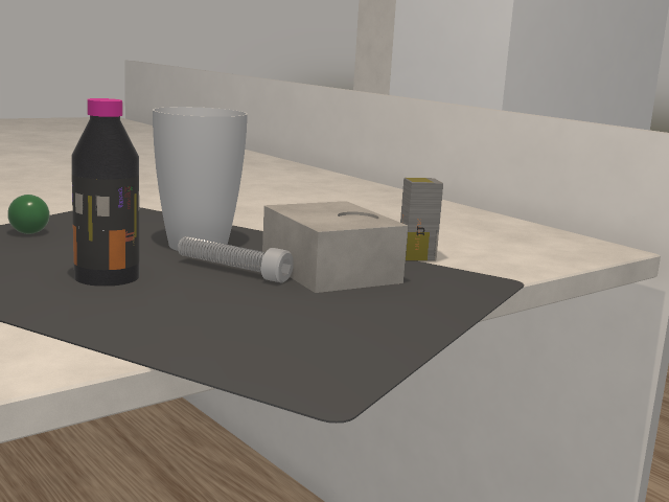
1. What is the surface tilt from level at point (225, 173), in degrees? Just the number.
84
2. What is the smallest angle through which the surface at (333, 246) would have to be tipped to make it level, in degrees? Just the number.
90
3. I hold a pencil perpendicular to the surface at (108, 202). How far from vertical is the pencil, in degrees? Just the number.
90
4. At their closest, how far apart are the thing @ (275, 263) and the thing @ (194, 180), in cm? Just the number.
2.0
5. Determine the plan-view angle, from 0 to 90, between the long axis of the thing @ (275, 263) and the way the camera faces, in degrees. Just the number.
63
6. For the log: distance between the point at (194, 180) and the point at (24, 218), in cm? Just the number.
19.7
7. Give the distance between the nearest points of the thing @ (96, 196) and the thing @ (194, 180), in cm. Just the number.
6.9
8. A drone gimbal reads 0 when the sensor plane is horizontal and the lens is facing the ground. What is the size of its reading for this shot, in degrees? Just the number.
75
